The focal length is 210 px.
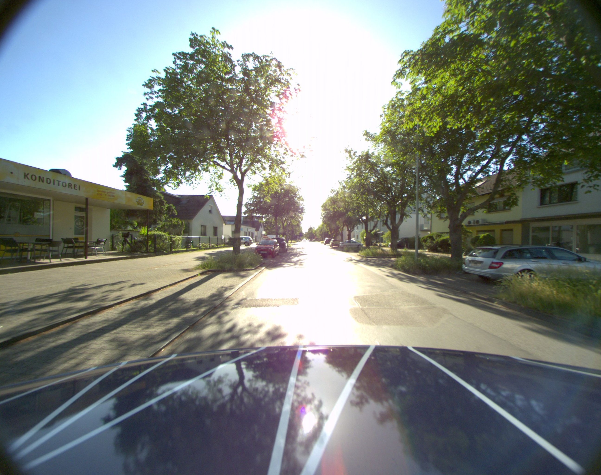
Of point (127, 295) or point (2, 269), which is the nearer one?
point (127, 295)

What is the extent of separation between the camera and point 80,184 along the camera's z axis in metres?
8.74

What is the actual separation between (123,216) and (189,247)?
6.00 meters

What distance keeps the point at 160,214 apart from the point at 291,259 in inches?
416

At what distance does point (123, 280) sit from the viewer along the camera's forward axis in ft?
23.1

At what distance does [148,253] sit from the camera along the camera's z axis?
1306 cm

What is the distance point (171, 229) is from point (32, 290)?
1220cm

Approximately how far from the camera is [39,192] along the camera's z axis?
745 centimetres

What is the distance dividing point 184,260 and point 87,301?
26.8ft

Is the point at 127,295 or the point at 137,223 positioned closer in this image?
the point at 127,295

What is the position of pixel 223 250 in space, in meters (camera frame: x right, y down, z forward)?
(-8.00, 1.07, 21.63)

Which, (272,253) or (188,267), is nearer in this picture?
(188,267)

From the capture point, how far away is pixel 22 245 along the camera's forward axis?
8136mm

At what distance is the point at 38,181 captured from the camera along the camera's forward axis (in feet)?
24.0

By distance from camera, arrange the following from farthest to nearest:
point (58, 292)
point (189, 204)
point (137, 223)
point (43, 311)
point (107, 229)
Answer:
point (189, 204), point (137, 223), point (107, 229), point (58, 292), point (43, 311)

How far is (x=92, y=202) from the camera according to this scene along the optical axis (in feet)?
30.6

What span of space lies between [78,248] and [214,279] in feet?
25.0

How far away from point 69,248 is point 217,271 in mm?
8066

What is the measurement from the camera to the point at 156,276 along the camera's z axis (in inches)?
311

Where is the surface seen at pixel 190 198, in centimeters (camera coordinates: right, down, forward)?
(-1366, -510, 2591)

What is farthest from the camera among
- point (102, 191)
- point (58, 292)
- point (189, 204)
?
point (189, 204)

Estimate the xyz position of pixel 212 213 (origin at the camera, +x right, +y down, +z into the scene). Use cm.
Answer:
(-1142, -335, 2714)

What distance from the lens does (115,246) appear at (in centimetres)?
1343
